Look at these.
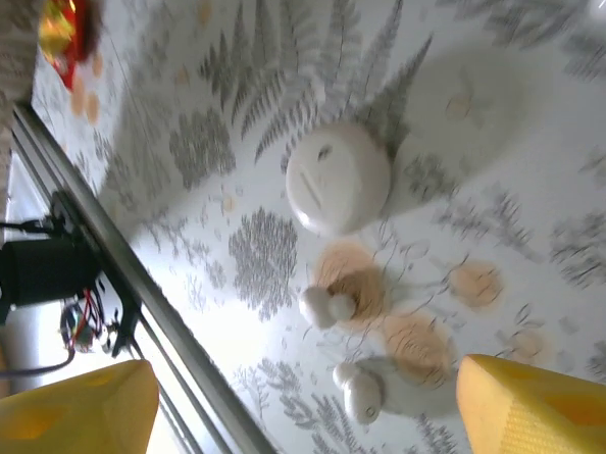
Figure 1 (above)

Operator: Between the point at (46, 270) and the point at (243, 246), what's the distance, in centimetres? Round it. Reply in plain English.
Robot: Looks like 22 cm.
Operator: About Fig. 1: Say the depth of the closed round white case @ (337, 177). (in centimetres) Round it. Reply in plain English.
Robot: It's roughly 16 cm from the lens.
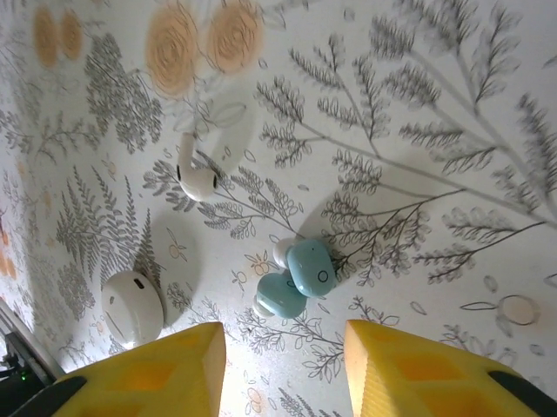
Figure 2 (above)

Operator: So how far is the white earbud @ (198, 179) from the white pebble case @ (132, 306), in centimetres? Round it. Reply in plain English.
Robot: Roughly 10 cm in a straight line.
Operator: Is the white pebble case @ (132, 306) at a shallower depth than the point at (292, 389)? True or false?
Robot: False
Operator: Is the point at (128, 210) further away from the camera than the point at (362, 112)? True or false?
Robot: True
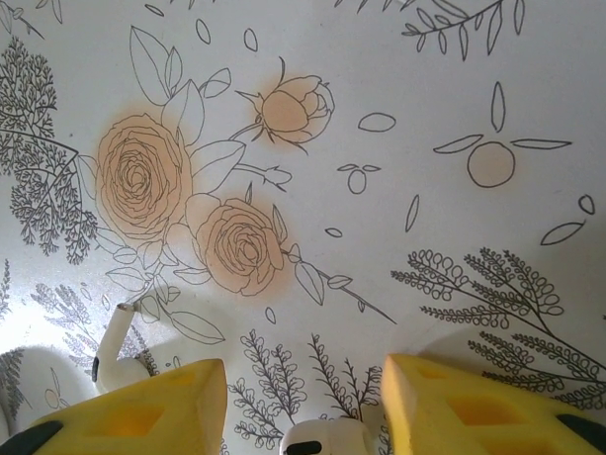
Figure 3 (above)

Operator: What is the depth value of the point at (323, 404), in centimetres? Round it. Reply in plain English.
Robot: 10 cm, roughly.
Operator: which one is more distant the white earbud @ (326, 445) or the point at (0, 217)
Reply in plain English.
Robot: The point at (0, 217) is the more distant one.
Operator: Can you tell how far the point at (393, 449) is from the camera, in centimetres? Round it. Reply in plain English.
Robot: The depth is 9 cm.
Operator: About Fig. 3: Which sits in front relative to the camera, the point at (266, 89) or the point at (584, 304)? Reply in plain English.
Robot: The point at (584, 304) is the nearer one.
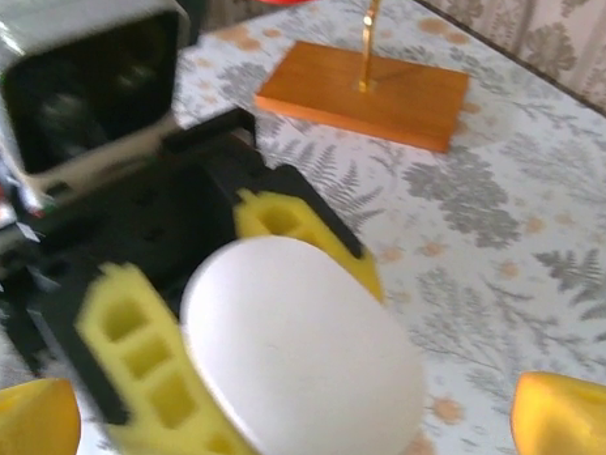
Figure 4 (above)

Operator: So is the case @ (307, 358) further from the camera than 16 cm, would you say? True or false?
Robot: False
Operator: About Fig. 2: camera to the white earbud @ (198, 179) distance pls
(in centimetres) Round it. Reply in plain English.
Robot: It's about 15 cm away.
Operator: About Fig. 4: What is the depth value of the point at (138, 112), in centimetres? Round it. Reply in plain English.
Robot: Close to 12 cm.
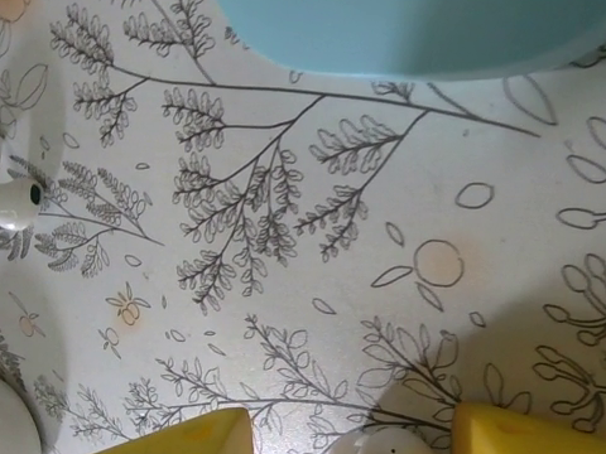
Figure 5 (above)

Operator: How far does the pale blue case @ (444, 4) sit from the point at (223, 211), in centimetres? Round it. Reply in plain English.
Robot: Looks like 7 cm.
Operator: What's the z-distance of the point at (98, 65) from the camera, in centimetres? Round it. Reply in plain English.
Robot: I'd say 13 cm.
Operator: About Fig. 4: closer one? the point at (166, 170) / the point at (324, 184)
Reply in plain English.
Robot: The nearer one is the point at (166, 170).
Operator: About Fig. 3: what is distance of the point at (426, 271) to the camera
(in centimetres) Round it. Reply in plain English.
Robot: Approximately 9 cm.
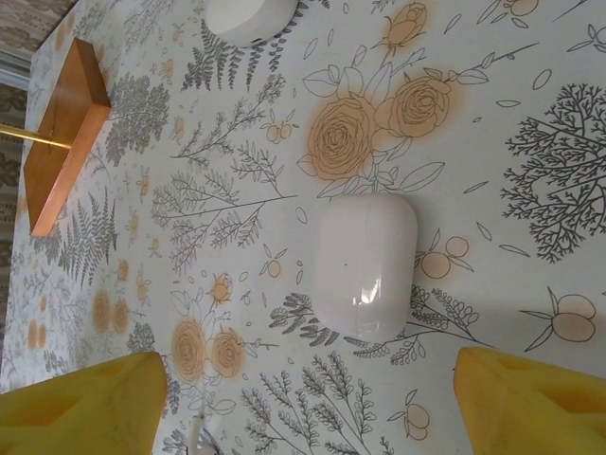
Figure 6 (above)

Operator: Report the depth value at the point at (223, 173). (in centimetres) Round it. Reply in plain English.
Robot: Estimated at 24 cm.
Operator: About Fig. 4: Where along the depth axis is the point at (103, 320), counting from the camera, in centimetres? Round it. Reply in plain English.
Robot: Maybe 12 cm.
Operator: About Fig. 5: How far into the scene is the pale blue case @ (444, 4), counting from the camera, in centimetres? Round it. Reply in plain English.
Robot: I'd estimate 5 cm.
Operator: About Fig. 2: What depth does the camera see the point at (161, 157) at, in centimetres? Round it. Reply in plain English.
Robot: Depth: 18 cm.
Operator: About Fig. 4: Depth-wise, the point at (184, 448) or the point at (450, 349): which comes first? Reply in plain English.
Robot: The nearer one is the point at (184, 448).
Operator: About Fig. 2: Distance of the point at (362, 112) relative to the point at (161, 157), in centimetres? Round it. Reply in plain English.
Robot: Roughly 12 cm.
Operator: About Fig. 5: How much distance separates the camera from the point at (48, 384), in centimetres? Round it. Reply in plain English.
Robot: Its depth is about 19 cm.
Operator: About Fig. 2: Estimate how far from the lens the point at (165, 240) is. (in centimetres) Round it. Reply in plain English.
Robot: The point at (165, 240) sits about 19 cm away.
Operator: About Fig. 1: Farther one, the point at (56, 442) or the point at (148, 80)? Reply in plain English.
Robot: It would be the point at (148, 80).
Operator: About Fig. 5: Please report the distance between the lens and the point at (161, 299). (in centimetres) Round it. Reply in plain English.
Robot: Looks like 13 cm.
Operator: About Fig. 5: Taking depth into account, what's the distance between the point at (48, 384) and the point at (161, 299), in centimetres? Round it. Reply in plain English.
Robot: That's roughly 8 cm.
